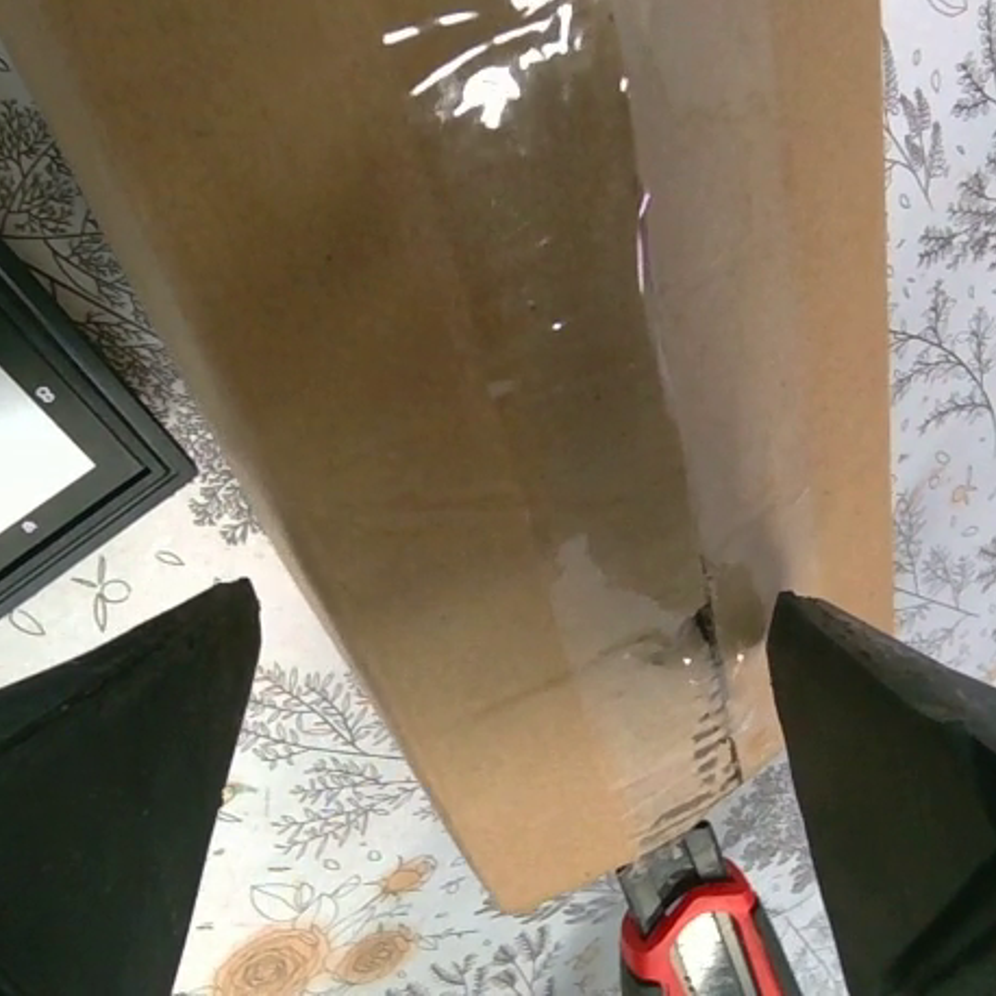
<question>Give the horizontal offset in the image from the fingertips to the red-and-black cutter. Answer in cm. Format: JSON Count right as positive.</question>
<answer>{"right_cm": 3.6}</answer>
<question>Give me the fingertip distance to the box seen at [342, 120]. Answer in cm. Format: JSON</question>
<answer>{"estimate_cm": 8.2}</answer>
